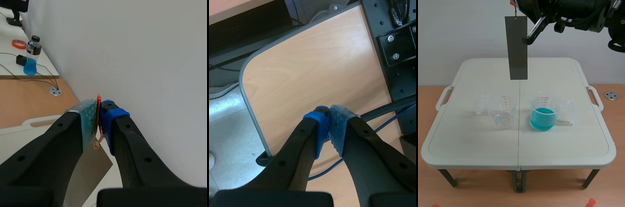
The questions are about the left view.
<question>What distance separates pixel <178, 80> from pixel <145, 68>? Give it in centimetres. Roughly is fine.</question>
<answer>The distance is about 14cm.</answer>
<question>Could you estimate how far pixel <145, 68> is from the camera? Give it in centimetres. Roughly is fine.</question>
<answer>64cm, roughly.</answer>
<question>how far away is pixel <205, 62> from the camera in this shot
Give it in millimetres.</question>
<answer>477mm.</answer>
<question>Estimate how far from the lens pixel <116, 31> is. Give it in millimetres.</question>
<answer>Around 717mm.</answer>
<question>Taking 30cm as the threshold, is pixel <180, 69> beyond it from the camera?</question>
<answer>Yep</answer>
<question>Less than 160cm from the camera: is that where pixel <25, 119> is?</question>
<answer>Yep</answer>
